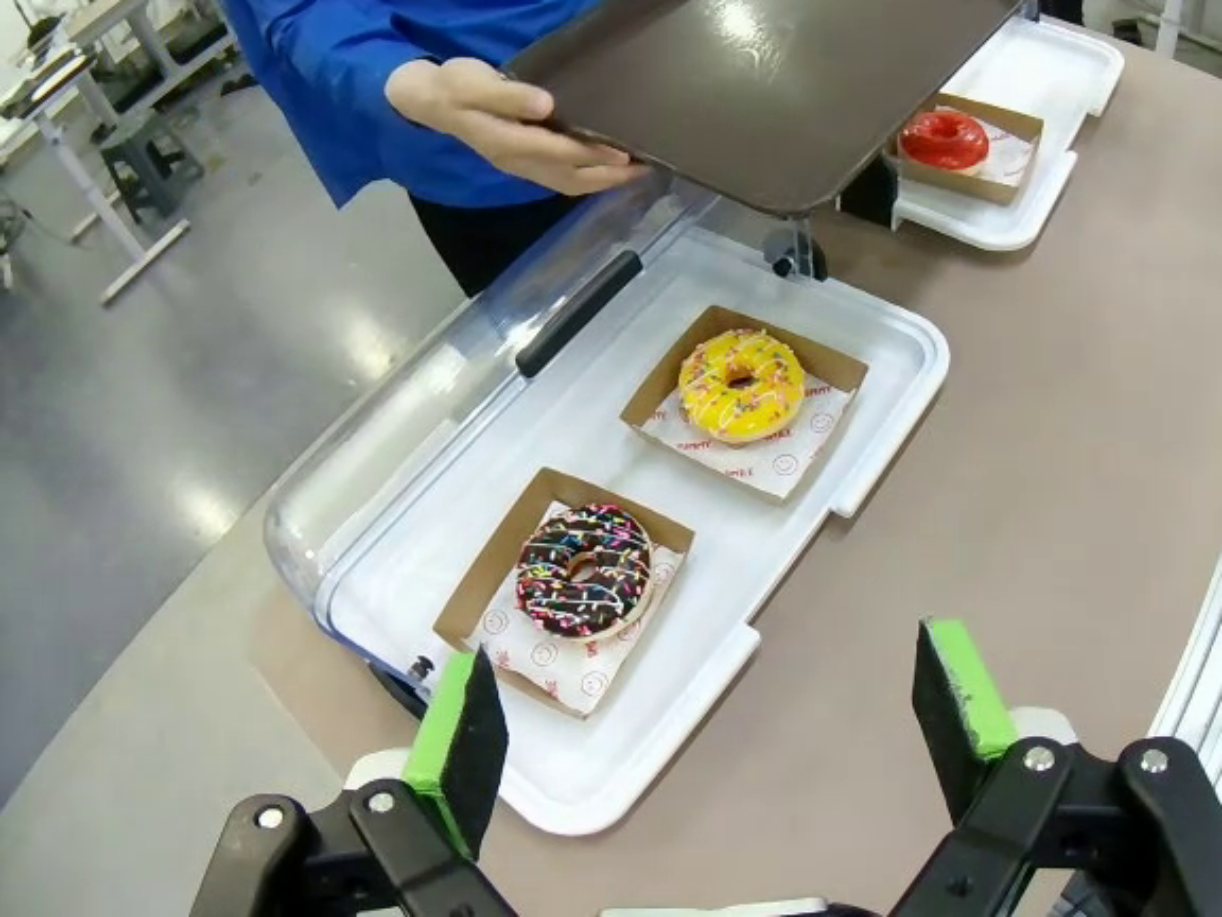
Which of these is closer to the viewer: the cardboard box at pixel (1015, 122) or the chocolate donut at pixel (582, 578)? the chocolate donut
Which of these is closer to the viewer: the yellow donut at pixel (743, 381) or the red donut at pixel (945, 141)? the yellow donut
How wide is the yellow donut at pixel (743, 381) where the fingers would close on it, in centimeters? 9.0 centimeters
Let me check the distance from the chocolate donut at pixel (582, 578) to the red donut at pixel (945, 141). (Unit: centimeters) 52.5 centimeters
